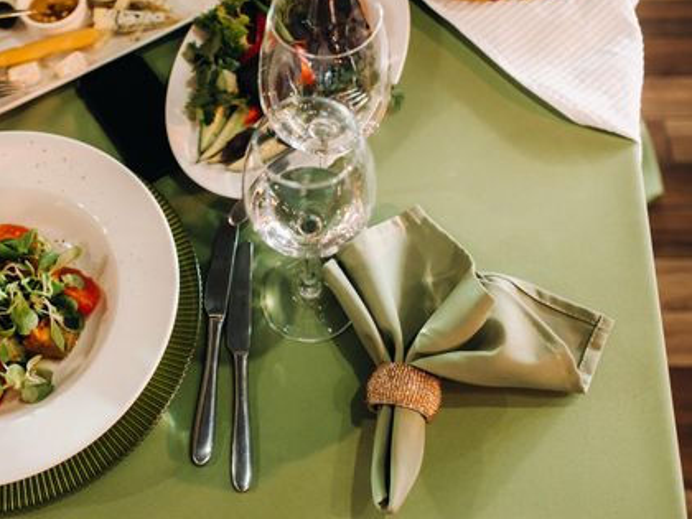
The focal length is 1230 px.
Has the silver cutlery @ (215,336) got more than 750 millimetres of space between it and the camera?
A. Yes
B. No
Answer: A.
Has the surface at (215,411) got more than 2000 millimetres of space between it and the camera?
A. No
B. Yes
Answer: A.
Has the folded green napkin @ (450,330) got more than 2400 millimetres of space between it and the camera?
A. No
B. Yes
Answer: A.
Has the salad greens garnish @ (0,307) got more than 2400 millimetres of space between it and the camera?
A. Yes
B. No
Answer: B.
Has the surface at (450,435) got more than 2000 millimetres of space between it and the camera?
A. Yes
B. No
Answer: B.
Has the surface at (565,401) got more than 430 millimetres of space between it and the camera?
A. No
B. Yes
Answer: B.
